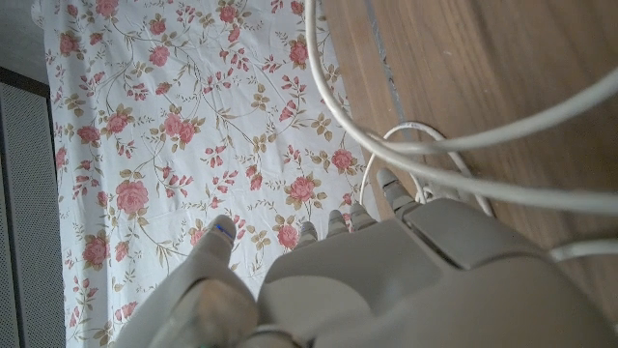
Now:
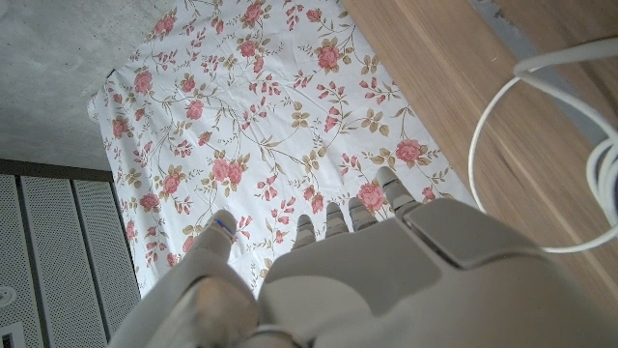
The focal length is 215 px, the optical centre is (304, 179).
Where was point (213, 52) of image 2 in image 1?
[192, 3]
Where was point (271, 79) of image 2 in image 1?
[243, 54]
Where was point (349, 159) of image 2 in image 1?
[292, 152]
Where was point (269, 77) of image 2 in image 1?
[242, 51]
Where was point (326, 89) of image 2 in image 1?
[290, 82]
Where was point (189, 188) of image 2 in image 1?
[136, 133]
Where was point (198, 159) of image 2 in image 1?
[152, 107]
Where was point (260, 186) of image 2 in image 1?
[208, 151]
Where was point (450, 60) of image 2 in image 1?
[372, 97]
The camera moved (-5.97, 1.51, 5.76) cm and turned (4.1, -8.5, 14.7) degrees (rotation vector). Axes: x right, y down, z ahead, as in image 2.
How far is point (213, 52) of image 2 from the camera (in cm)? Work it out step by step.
Match in image 1: (192, 3)
Lens distortion: small, but non-square pixels can throw off triangulation
Depth by eye ≈ 66.0 cm
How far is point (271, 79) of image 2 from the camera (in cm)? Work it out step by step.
Match in image 1: (243, 54)
Lens distortion: small, but non-square pixels can throw off triangulation
Depth by eye ≈ 58.0 cm
